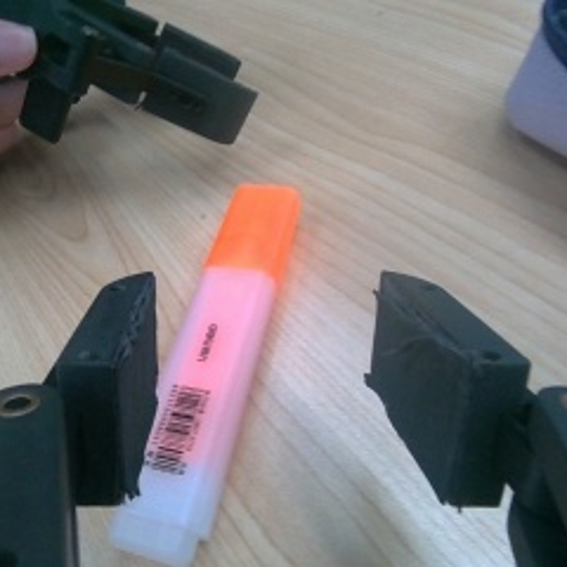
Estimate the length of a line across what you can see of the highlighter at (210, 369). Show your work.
Actual size: about 2.2 cm
Opposite edges: (172, 357), (248, 382)
Size in pixels = sqrt((248 - 172)^2 + (382 - 357)^2) = 80 px
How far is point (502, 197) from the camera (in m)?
0.179
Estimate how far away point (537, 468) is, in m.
0.065
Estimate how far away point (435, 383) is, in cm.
7.8
